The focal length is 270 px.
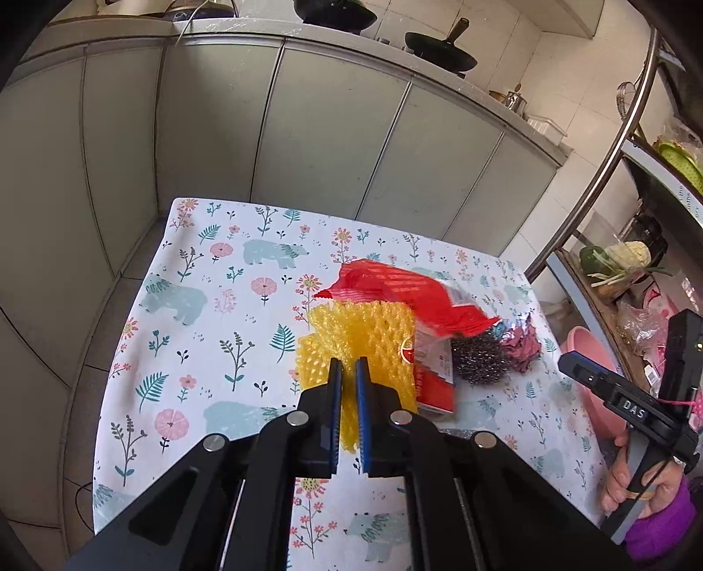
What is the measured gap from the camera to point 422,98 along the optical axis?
25.24 inches

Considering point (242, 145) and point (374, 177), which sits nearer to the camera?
point (242, 145)

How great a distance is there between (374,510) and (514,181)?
3.790 ft

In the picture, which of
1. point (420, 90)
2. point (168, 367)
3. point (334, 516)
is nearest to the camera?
point (334, 516)

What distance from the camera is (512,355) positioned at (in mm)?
216

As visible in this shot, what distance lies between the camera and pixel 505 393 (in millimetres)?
226

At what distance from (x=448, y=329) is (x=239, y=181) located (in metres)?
0.87

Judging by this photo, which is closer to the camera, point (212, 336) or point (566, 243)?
point (212, 336)

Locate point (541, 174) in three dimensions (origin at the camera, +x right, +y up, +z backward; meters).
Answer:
(0.809, 0.523, -0.836)

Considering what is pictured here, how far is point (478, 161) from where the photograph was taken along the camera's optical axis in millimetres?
812

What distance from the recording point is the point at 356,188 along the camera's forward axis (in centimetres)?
88.0

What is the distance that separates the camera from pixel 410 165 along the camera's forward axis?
2.705 feet

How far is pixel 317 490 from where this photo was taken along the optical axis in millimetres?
131

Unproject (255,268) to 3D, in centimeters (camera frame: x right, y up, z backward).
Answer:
(-8.3, 2.7, -22.9)

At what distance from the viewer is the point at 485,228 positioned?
1050 mm

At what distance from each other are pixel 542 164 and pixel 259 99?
1077 mm

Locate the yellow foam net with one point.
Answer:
(365, 338)

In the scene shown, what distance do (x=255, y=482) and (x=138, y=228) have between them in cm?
98.8
